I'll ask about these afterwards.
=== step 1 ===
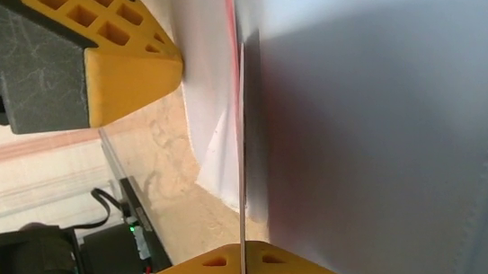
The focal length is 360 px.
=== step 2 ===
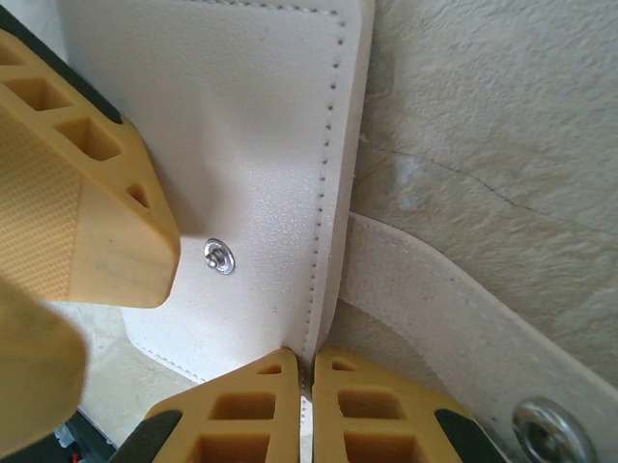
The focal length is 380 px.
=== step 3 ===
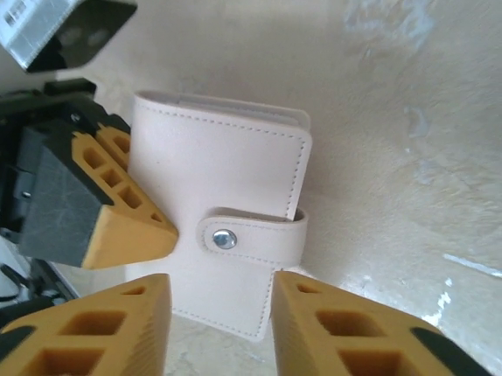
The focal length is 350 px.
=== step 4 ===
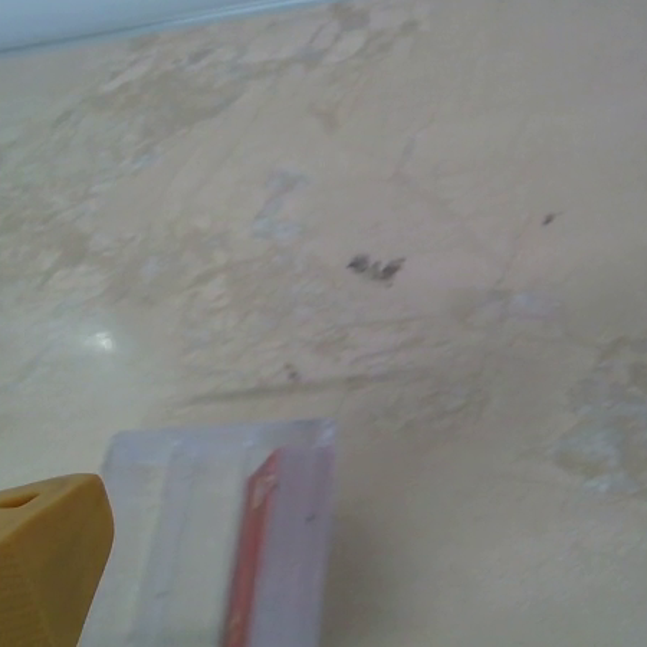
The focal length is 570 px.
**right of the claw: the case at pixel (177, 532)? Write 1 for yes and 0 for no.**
0

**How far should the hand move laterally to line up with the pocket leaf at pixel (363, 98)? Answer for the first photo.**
Probably 26 millimetres right.

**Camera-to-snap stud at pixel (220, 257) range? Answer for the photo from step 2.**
Maybe 95 millimetres.

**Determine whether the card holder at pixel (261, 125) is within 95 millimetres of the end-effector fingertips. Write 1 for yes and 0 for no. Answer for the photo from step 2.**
1

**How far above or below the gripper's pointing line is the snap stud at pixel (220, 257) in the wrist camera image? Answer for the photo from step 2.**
Offset is 24 millimetres up.

